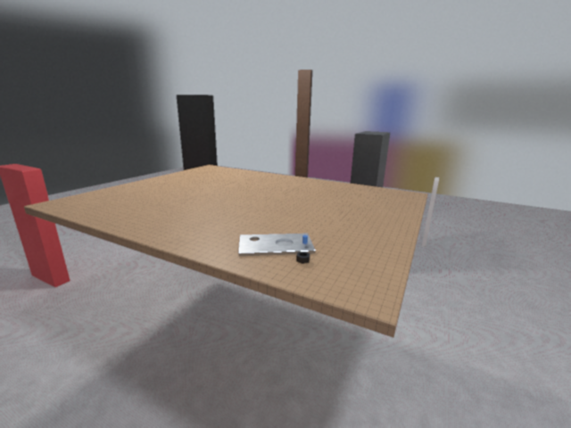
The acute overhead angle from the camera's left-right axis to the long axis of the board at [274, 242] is 6 deg.
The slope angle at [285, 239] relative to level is 7 deg.
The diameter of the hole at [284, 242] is 5.0 cm.
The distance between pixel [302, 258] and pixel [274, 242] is 11.9 cm.
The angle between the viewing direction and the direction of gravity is 70 deg.
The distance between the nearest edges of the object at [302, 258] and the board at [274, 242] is 1.6 cm.
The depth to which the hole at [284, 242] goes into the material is 0.6 cm.
